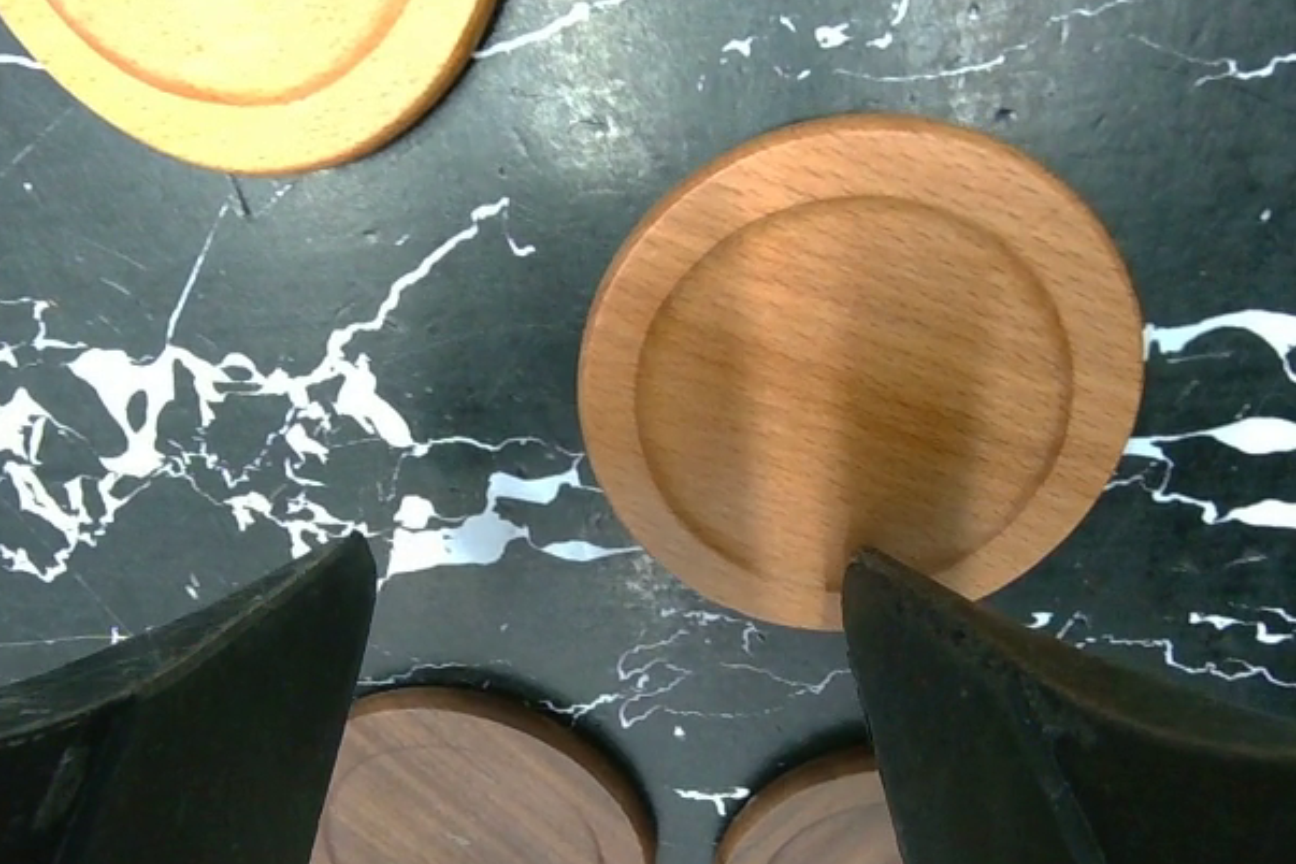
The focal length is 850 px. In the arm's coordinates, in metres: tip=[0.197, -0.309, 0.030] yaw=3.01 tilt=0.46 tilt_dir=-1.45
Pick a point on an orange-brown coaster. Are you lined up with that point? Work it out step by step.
Orange-brown coaster: at (867, 336)
Going straight down, the gripper lands at: (614, 526)
Error right in the image: about 0.042 m
Error up in the image: about 0.042 m
Image right, in the arm's axes = (cos(yaw), sin(yaw)) = (cos(3.01), sin(3.01)) = (-0.991, 0.131)
Image up, in the arm's axes = (-sin(yaw), cos(yaw)) = (-0.131, -0.991)
Move = error right * image right + error up * image up = 0.042 * (-0.991, 0.131) + 0.042 * (-0.131, -0.991) = (-0.047, -0.036) m
Goal = tip + move = (0.197, -0.309) + (-0.047, -0.036) = (0.150, -0.345) m
Distance to move = sqrt((-0.047)^2 + (-0.036)^2) = 0.059 m
Lined up (within 0.02 m)? 0.059 >= 0.02, so no
